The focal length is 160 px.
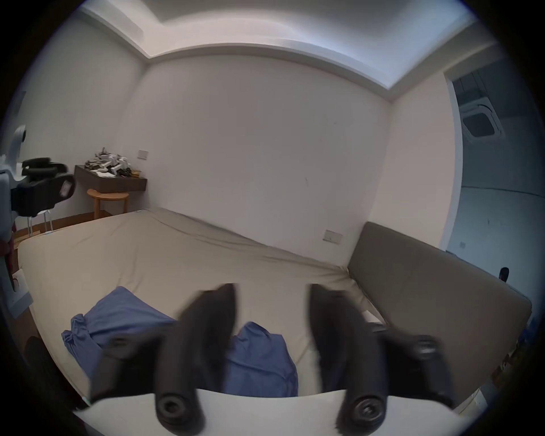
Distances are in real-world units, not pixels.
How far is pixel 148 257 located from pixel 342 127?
68.57 inches

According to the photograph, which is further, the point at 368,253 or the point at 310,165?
the point at 310,165

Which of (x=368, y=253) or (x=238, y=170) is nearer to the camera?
(x=368, y=253)

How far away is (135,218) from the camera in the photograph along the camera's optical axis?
972 mm

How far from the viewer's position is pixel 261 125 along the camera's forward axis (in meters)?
1.267

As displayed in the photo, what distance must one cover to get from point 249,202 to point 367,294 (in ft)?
3.939

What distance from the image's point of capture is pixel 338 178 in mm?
1315

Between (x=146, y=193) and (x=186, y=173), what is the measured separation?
0.591m

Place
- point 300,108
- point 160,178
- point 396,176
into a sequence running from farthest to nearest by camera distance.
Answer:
point 160,178 > point 300,108 > point 396,176

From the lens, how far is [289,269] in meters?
1.101

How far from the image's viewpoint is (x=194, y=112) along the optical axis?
1.253 meters

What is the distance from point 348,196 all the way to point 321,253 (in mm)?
571

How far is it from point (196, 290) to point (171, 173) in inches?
50.15

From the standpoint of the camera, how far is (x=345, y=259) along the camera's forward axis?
1.425m

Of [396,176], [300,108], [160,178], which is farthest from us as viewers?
[160,178]

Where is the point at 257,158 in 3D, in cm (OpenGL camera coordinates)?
(-13.4, 51.3, -132.0)

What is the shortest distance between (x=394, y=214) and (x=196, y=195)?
66.69 inches

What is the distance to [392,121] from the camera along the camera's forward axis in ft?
3.715

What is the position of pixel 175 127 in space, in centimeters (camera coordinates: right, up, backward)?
(-99.8, 93.5, -128.3)

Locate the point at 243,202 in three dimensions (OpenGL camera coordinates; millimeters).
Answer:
(-251, 135, -1388)

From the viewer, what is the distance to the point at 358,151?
1.263 metres

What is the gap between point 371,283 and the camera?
956mm

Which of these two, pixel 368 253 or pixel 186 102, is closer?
pixel 368 253
